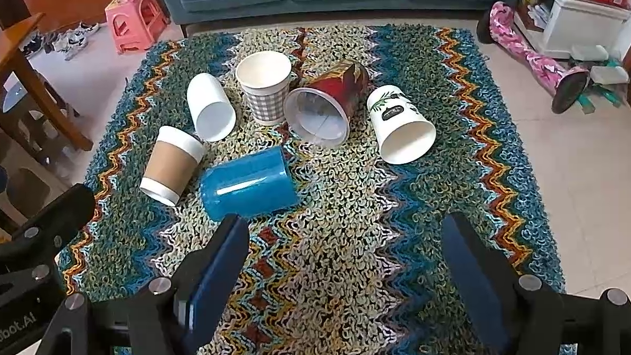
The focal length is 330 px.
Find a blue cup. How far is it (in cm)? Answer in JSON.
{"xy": [254, 184], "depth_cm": 32.6}
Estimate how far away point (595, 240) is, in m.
0.92
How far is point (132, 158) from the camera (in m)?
0.41
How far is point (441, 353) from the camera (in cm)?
25.6
